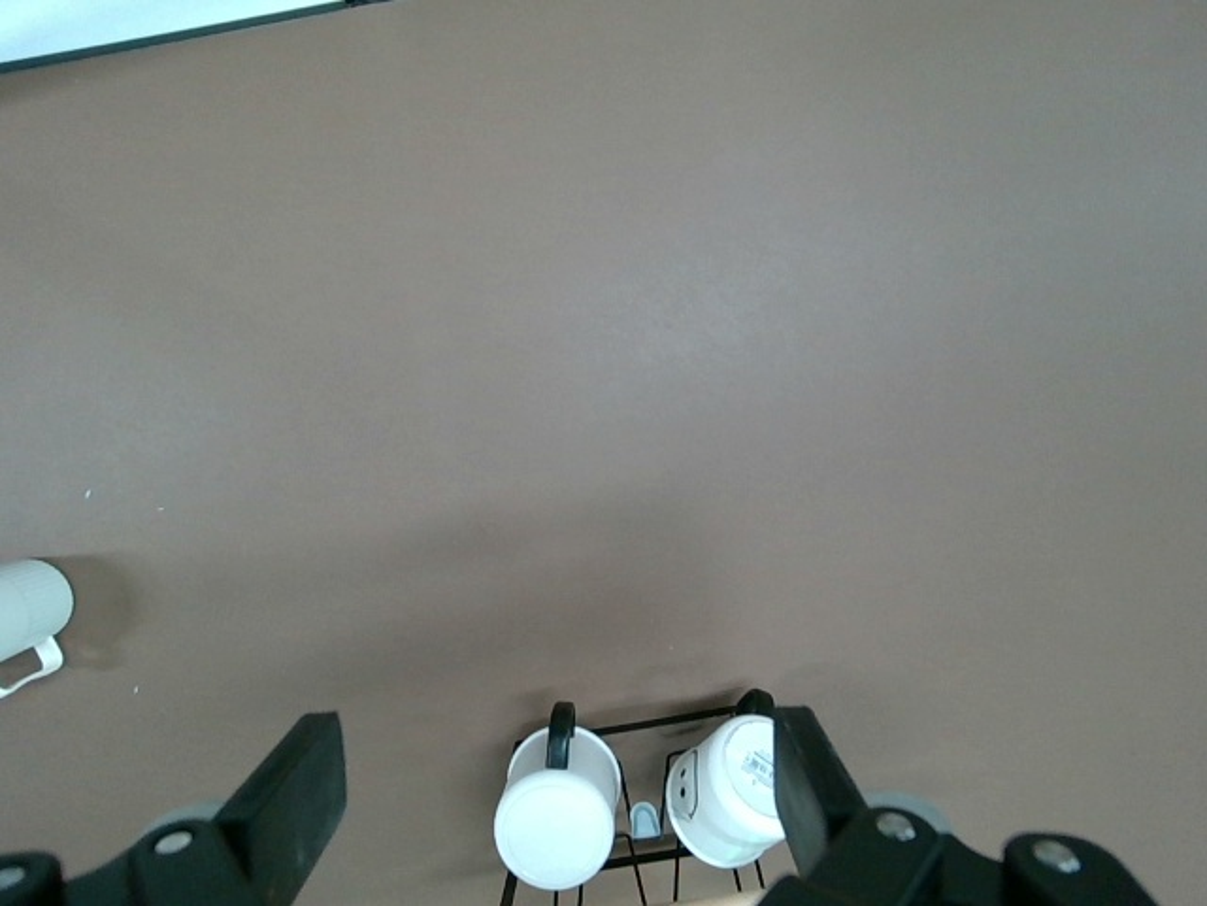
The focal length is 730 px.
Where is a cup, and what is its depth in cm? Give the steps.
Position in the image: (555, 820)
Edges: (508, 782), (613, 812)
Size in pixels = √((613 − 508)² + (812 − 782)²) = 109 px
True size ≈ 7.8 cm
Distance from the camera = focal length × true size / size in pixels = 730 × 7.8 / 109 = 52.2 cm
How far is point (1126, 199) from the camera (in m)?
0.62
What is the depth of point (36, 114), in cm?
62.4
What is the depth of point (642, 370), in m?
0.64
